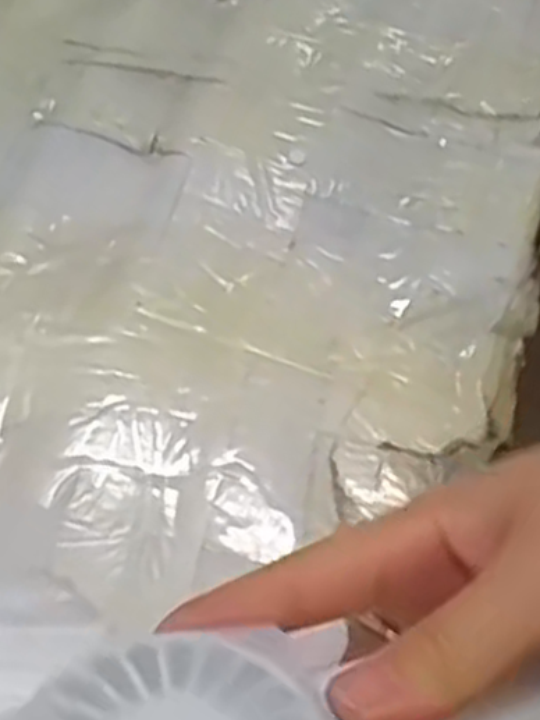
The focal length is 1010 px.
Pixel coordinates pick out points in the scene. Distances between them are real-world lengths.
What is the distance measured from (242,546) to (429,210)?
0.467ft

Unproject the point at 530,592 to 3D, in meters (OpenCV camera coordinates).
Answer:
(0.056, 0.050, 0.218)

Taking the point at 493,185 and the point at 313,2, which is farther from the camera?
the point at 313,2

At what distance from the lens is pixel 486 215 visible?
0.366m

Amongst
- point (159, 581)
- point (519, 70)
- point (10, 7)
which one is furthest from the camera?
point (10, 7)

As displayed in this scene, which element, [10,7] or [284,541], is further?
[10,7]

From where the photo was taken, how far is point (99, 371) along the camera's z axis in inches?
13.39

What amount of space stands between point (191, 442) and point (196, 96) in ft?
0.484

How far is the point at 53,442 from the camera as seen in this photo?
32.8cm

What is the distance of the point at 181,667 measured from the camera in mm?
220

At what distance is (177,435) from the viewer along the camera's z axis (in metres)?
0.327

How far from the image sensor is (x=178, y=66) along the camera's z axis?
40.6 cm

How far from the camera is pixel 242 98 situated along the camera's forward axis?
393mm

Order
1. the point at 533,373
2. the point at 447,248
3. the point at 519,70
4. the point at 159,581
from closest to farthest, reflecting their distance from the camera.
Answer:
the point at 159,581 → the point at 447,248 → the point at 519,70 → the point at 533,373

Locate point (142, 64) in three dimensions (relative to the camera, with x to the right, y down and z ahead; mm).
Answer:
(-52, -120, 408)

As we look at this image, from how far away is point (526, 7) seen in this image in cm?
40.7

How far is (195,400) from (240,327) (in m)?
0.032

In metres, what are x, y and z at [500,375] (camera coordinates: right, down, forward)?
(0.078, 0.005, 0.342)

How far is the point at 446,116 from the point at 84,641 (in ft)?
0.760

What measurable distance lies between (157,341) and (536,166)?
15.9 cm

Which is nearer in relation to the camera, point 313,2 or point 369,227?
point 369,227

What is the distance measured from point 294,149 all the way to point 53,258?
9.8 cm

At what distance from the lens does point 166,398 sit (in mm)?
334
